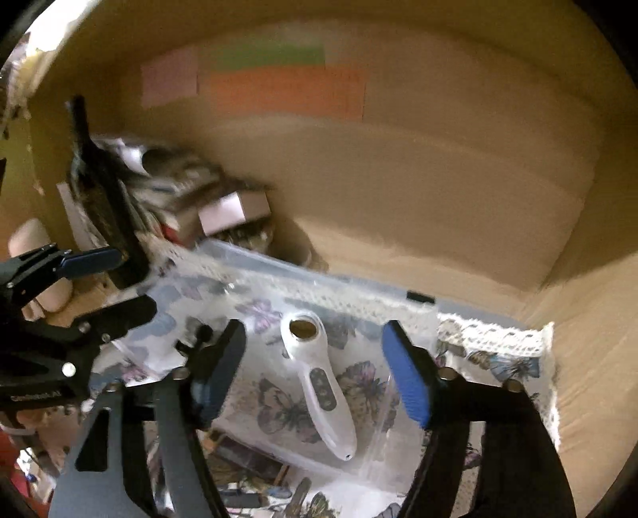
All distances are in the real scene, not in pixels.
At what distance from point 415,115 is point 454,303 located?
0.779ft

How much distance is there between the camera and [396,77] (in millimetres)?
190

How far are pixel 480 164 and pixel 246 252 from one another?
10.97 inches

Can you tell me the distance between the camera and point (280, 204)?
34.2 centimetres

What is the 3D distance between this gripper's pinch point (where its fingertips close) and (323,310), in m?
0.16

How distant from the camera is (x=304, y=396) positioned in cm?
20.8

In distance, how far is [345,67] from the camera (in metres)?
0.20

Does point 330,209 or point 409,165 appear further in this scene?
point 330,209

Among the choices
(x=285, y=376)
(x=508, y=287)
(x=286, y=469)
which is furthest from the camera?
(x=508, y=287)

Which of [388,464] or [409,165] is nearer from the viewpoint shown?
[388,464]

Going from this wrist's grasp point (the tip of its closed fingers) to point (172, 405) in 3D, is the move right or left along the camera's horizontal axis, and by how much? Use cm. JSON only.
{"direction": "left", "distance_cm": 4.4}

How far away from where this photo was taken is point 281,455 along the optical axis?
16.3 cm

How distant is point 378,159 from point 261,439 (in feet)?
1.02

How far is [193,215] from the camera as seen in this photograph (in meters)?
0.30

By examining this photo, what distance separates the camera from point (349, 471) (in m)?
0.15

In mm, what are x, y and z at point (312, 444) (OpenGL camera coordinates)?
(-1, -157, -173)

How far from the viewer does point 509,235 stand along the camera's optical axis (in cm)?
24.0

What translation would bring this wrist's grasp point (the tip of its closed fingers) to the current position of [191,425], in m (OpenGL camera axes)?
(-0.036, -0.010, 0.076)

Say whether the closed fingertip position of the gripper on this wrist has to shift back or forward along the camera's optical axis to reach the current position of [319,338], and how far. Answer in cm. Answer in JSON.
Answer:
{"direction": "forward", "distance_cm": 9.0}

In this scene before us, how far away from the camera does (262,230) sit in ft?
1.06

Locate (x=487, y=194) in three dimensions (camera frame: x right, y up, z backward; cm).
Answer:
(20.4, 8.2, -22.8)

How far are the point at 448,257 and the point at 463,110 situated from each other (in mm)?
191

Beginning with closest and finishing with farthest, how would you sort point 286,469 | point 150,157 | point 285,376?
point 286,469
point 285,376
point 150,157

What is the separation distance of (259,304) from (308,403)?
0.461 ft

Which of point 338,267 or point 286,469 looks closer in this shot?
point 286,469

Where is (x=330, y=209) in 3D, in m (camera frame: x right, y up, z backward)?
(0.023, 0.072, -0.322)
